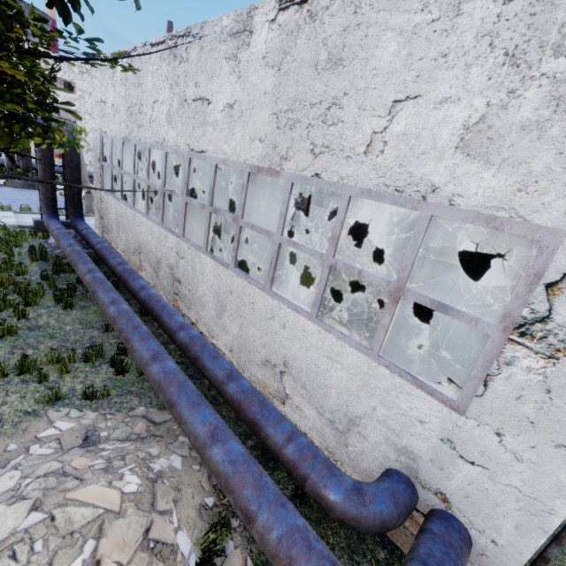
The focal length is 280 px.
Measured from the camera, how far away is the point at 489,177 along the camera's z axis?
3.23 m

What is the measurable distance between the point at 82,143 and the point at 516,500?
41.7 meters

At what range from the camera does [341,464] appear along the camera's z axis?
5215mm

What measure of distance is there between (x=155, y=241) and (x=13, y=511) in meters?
7.81

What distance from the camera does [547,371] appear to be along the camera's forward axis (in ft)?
10.1

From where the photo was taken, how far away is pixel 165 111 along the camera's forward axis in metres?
8.25

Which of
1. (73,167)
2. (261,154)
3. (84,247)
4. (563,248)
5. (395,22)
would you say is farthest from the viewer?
(84,247)

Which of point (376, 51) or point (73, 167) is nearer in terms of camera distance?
point (376, 51)

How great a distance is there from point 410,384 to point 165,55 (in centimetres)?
1009

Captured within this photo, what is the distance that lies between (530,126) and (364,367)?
367 cm

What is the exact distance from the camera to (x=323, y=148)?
4.71 m

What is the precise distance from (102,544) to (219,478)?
1399 mm

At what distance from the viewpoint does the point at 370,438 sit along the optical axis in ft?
15.5

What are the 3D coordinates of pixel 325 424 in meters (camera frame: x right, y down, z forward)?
(0.81, 2.68, 5.37)

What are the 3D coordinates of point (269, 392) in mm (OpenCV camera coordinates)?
(-312, 2484, 6438)

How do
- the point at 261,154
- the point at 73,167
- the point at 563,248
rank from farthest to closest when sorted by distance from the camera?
the point at 73,167 > the point at 261,154 > the point at 563,248

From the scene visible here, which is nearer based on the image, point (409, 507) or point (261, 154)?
point (409, 507)

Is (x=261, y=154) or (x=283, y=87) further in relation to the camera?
(x=261, y=154)

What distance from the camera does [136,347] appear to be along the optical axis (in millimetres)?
5969

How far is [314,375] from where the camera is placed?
5.43 metres

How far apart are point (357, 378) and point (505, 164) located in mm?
3562

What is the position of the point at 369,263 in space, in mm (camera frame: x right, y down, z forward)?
(2999, -661, 9844)

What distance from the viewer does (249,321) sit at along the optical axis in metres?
6.63
